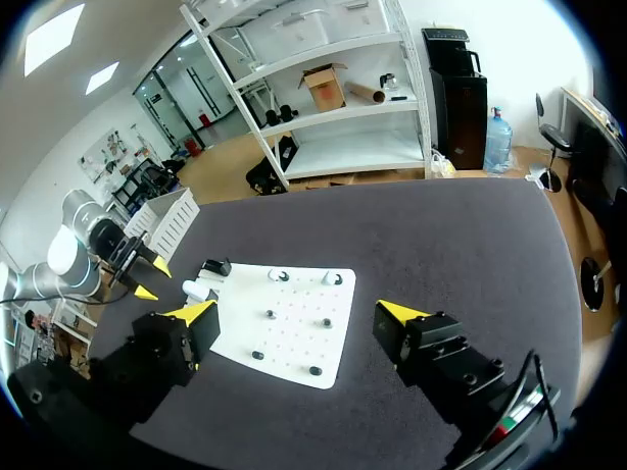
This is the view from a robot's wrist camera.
depth of the surface at (212, 178) Answer: 2.64 m.
How far is the surface at (164, 192) from me, looking through this camera? Answer: 2.24 m.
Give me the range from the camera to the surface at (173, 167). Answer: 3.72 m.
Report the depth value at the surface at (421, 245). Answer: 0.28 m.
How far would I have to move to get from the surface at (399, 137) to the surface at (421, 245) in a straight line? Answer: 1.55 m.
depth check: the surface at (399, 137) vs the surface at (311, 63), which is farther Answer: The surface at (399, 137).
What is the distance between the camera and the surface at (393, 209)? Answer: 0.34 m.
The surface at (173, 167) to the surface at (212, 178), how far? Answer: 2.04 m.
